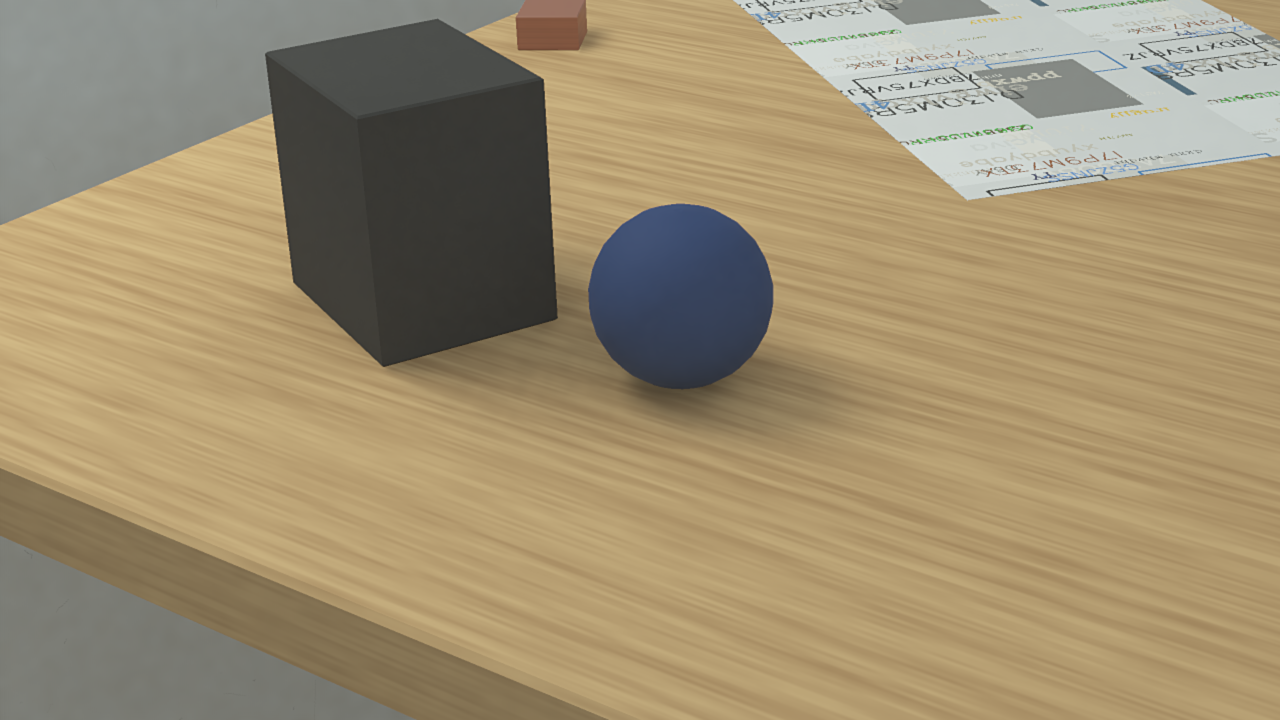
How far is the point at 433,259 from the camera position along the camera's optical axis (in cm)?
62.5

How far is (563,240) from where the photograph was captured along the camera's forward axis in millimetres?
719

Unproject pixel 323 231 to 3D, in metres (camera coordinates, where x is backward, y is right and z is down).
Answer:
(-0.648, -0.104, -0.042)

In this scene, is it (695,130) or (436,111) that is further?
(695,130)

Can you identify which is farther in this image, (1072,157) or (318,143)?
(1072,157)

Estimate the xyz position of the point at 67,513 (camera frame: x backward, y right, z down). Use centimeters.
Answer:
(-57.3, -16.6, 4.5)

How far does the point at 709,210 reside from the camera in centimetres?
59.6

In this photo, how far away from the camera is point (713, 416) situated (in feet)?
1.952

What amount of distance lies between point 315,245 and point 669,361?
144mm

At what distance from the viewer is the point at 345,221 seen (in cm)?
62.6

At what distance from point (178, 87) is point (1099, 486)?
736 mm

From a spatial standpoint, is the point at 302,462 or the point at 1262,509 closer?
the point at 1262,509

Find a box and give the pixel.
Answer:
(415, 187)

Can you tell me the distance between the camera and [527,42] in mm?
919

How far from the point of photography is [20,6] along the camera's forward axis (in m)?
1.038

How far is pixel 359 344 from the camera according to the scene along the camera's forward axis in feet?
2.116

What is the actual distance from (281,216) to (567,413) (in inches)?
7.89

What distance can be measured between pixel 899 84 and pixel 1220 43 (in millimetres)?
156
